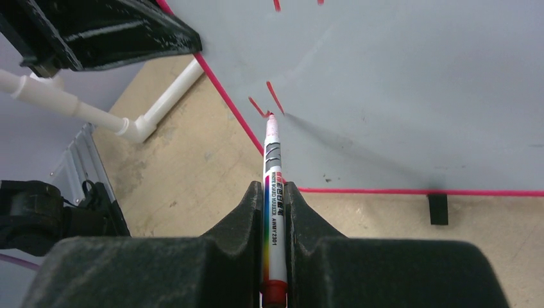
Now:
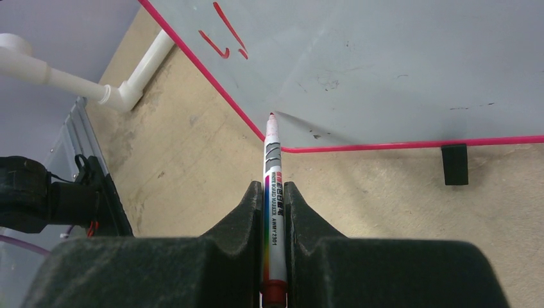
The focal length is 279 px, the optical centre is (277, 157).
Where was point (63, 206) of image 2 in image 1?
[72, 231]
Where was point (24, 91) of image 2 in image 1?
[35, 116]
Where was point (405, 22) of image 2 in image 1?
[406, 109]
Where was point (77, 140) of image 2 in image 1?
[81, 165]
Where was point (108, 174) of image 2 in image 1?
[114, 201]
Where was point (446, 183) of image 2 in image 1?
[432, 222]
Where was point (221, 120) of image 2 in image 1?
[235, 158]
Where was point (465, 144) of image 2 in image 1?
[446, 193]
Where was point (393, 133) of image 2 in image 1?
[391, 182]
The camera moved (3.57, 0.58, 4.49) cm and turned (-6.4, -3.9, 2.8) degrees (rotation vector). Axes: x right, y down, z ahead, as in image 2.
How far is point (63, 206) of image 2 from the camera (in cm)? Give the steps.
In image 1: (72, 231)
Lens distortion: small
Corrected for the turn = (72, 231) rotated by (6.4, 3.9, -2.8) degrees = (107, 205)
Shift in x = 107 - 63 = 44 px
Pixels from centre = 107 - 277 = -170 px
Depth = (focal length × move right - pixels from centre × move ahead) / shift = (279 × 3.57 - (-170) × 4.49) / 44 = (996.03 - (-763.3)) / 44 = 1759.33 / 44 = 40.0 cm
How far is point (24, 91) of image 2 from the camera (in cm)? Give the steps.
In image 1: (35, 116)
Lens distortion: small
Corrected for the turn = (35, 116) rotated by (6.4, 3.9, -2.8) degrees = (60, 98)
Shift in x = 60 - 24 = 36 px
Pixels from centre = 60 - 277 = -217 px
Depth = (focal length × move right - pixels from centre × move ahead) / shift = (279 × 3.57 - (-217) × 4.49) / 36 = (996.03 - (-974.33)) / 36 = 1970.36 / 36 = 54.7 cm
